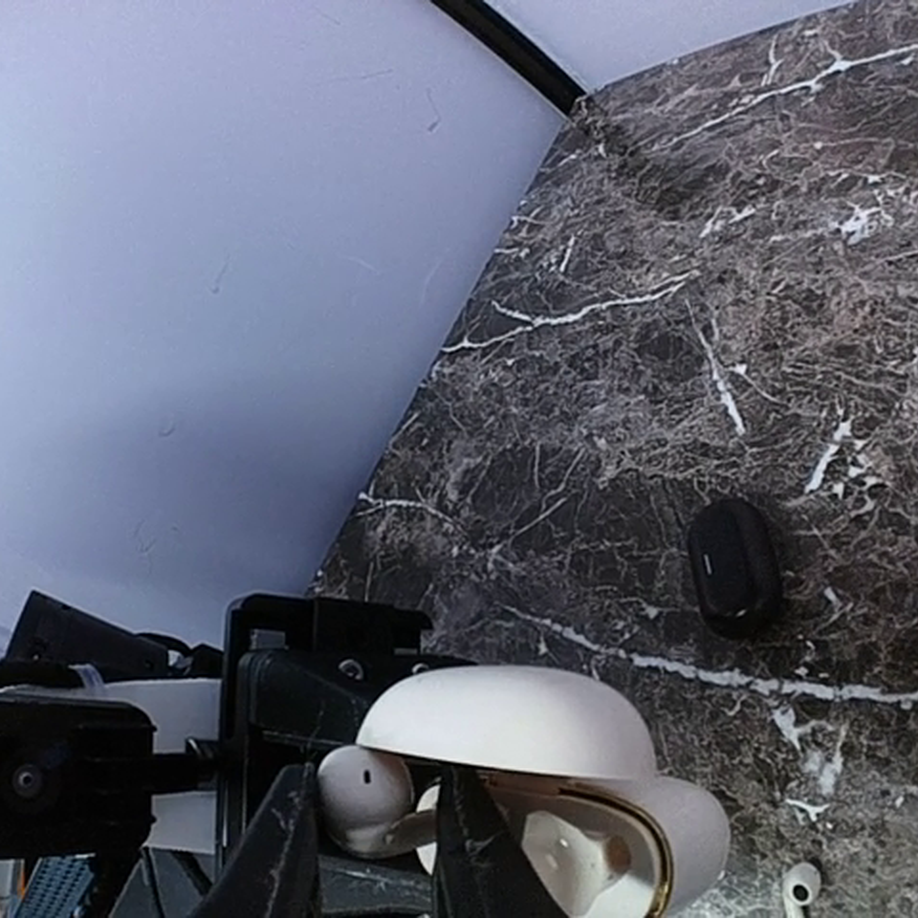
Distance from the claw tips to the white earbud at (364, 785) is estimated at 5 millimetres.
